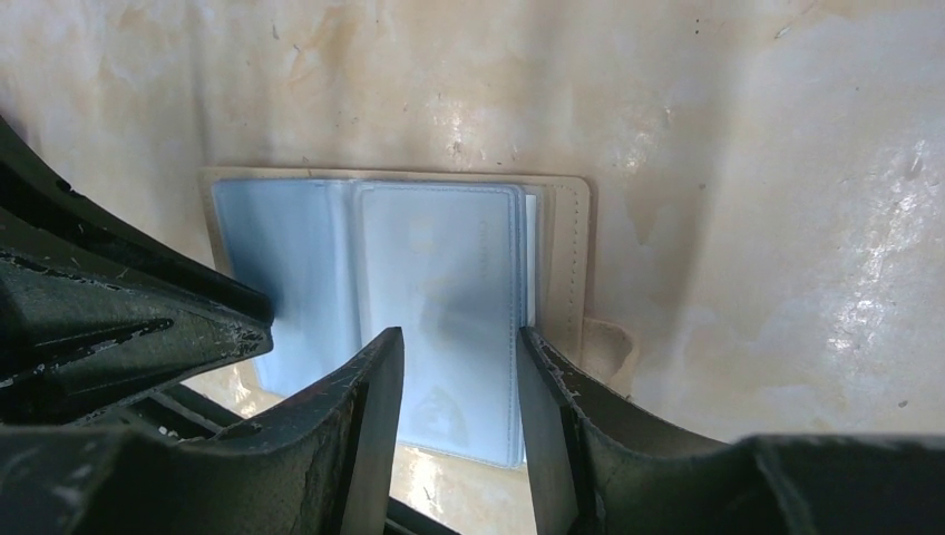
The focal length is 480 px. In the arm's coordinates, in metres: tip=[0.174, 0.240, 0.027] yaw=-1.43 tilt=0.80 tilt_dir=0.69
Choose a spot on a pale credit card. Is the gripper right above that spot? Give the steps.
Pale credit card: pixel (446, 269)
Spot straight below the gripper: (476, 327)
Error right in the image ≈ -0.011 m
Error up in the image ≈ 0.019 m
Image right, in the arm's axes = (cos(yaw), sin(yaw)) = (cos(-1.43), sin(-1.43)) = (0.140, -0.990)
Image up, in the arm's axes = (-sin(yaw), cos(yaw)) = (0.990, 0.140)
Move = error right × image right + error up × image up = -0.011 × (0.140, -0.990) + 0.019 × (0.990, 0.140) = (0.017, 0.014) m
Goal = tip + move = (0.174, 0.240) + (0.017, 0.014) = (0.191, 0.254) m
Length of the move = √(0.017² + 0.014²) = 0.022 m
Lined up (within 0.02 m)? 0.022 ≥ 0.02, so no
